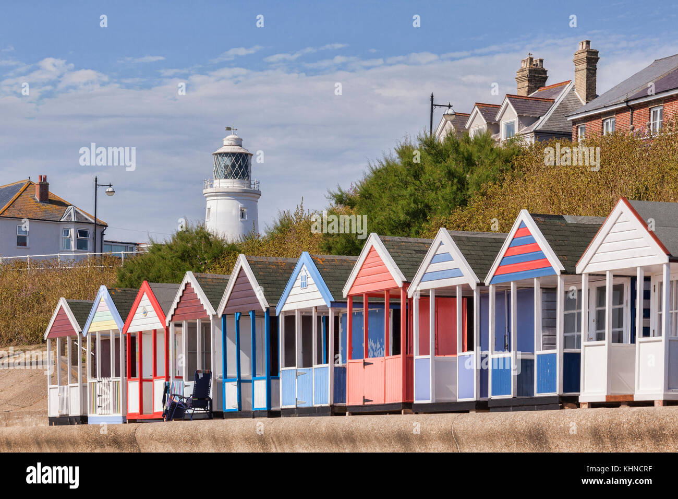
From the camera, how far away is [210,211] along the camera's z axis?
221 feet

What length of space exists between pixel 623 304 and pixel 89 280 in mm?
36560

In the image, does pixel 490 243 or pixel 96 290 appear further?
pixel 96 290

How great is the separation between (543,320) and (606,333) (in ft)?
9.49

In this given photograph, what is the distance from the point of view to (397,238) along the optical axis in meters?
20.7

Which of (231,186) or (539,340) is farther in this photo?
(231,186)

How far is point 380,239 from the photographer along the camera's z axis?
2031 cm

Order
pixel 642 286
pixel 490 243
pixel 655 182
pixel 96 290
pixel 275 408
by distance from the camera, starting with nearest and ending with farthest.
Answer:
pixel 642 286 → pixel 490 243 → pixel 275 408 → pixel 655 182 → pixel 96 290

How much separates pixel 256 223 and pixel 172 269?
77.5 feet

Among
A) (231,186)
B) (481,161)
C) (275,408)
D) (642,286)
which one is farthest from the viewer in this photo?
(231,186)

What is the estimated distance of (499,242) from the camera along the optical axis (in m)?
19.2

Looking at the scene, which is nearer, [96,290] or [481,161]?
[481,161]

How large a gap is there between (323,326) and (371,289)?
278 cm

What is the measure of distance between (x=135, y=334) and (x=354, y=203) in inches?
574

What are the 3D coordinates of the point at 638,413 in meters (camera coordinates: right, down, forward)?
(3.43, 1.87, 11.97)

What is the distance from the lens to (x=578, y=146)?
113 ft

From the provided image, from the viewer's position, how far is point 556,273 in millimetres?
16328

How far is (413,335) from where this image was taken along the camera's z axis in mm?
20219

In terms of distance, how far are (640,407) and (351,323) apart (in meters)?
8.99

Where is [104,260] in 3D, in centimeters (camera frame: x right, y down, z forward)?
(-1161, 55, 5172)

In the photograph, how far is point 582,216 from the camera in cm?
1869

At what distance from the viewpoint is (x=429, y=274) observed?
750 inches

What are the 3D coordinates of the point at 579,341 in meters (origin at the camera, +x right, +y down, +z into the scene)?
(4.11, 1.57, 17.91)
